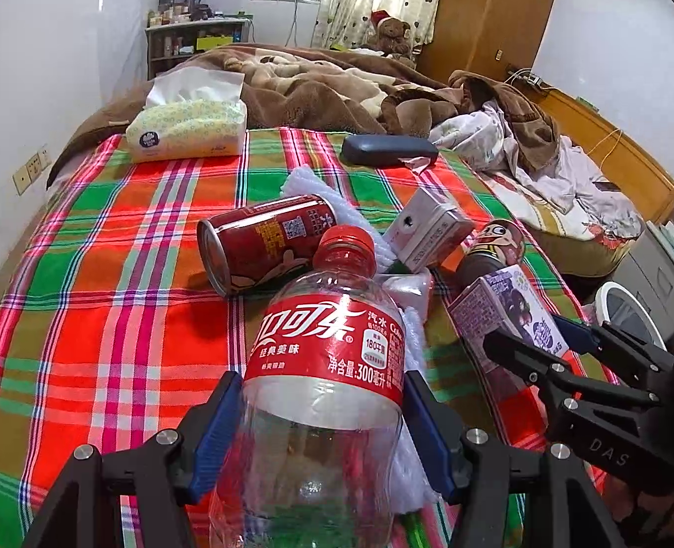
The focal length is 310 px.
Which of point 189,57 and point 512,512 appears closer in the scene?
point 512,512

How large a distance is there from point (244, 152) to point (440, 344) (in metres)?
0.29

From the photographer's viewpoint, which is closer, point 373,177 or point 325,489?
point 325,489

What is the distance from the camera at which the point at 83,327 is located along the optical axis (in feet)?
0.48

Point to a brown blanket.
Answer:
(327,81)

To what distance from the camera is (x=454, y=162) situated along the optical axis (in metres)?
0.44

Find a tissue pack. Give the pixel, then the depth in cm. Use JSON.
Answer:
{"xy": [188, 128], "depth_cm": 27.8}

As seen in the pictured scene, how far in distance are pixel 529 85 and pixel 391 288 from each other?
7.175 feet

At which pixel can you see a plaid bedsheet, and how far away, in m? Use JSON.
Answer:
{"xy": [103, 346], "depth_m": 0.142}

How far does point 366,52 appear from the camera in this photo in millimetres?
1868

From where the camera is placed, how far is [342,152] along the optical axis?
14.36 inches

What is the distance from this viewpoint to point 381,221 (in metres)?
0.28

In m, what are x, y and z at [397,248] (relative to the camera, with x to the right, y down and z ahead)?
(0.042, -0.018, 0.210)

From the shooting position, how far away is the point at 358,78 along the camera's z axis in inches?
28.78

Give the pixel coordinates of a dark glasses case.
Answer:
[390, 150]

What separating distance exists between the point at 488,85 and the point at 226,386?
3.663 feet

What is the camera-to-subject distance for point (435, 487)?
0.222 feet

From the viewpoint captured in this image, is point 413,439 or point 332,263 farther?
point 332,263

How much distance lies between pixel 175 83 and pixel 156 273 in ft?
0.86

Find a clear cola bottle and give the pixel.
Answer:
[327, 334]

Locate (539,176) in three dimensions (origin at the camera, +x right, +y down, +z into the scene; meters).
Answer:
(0.702, -0.347, 0.849)

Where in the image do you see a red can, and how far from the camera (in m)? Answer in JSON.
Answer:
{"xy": [268, 247], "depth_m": 0.174}

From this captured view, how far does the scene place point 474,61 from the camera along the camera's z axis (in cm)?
152.8
